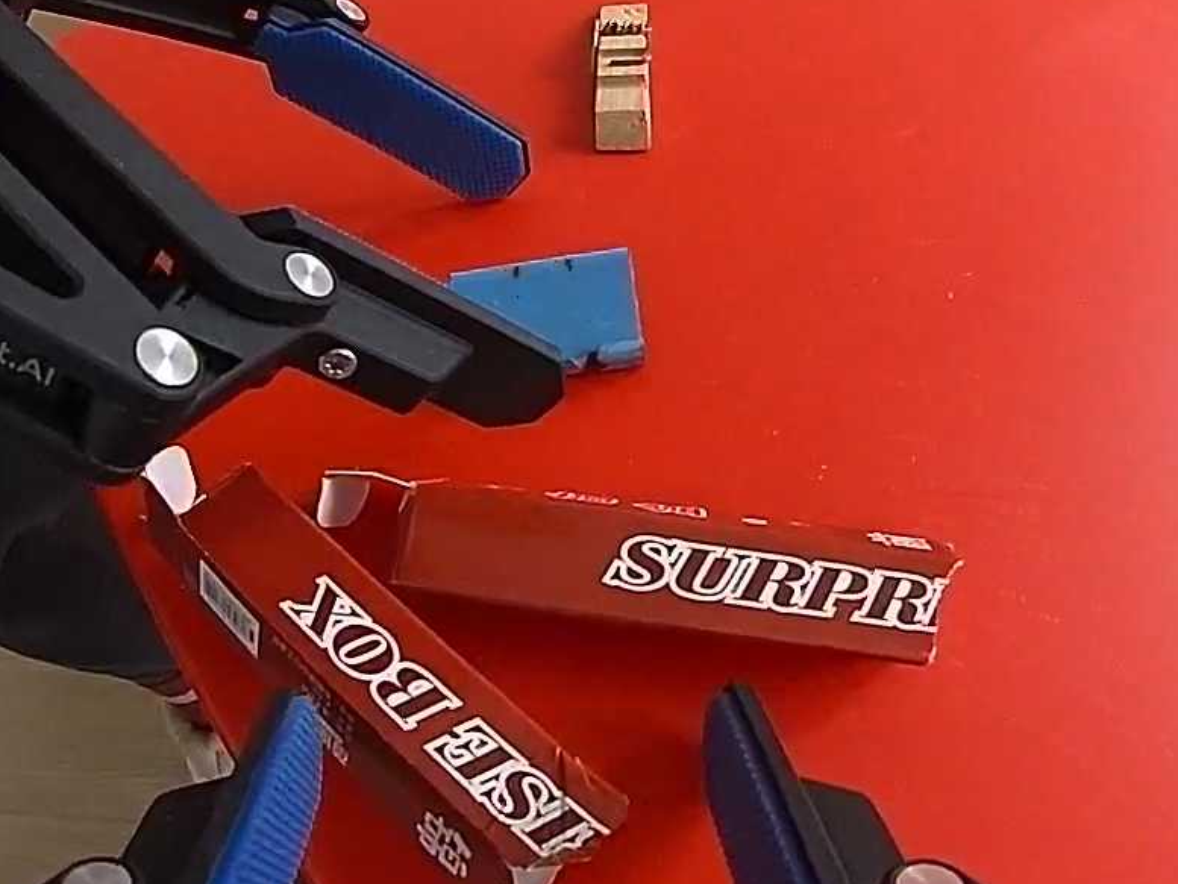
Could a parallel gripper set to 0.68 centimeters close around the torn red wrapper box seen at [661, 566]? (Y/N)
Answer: N.
